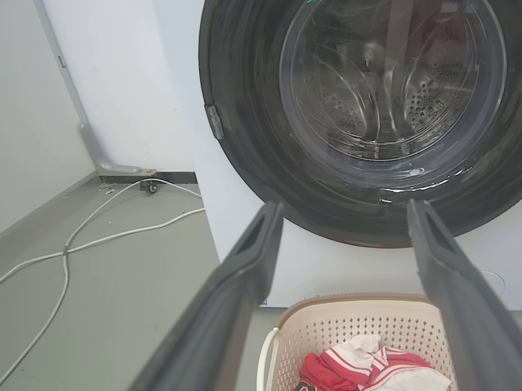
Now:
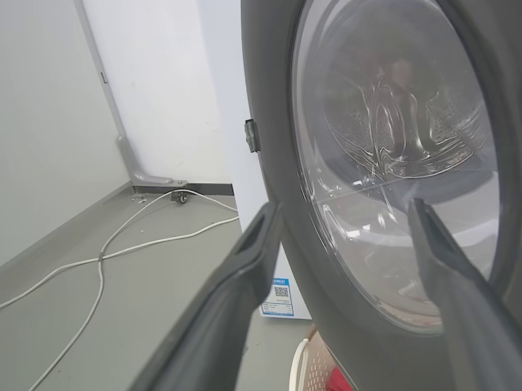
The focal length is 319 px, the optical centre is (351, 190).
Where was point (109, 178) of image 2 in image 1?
[72, 168]
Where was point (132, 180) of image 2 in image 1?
[98, 170]
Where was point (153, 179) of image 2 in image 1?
[120, 168]
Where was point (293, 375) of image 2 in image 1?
[262, 365]
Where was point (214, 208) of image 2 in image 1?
[185, 197]
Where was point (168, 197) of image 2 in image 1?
[137, 186]
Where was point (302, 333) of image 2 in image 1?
[272, 322]
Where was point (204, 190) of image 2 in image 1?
[174, 179]
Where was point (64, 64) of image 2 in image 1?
[17, 47]
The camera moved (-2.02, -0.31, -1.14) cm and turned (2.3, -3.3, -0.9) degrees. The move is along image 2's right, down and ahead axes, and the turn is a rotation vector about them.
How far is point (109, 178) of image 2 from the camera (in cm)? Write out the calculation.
Match in image 1: (72, 168)
Lens distortion: too large to triangulate
Depth by eye: about 114.8 cm
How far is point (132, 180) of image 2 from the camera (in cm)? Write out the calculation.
Match in image 1: (98, 170)
Lens distortion: too large to triangulate
Depth by eye: about 124.2 cm
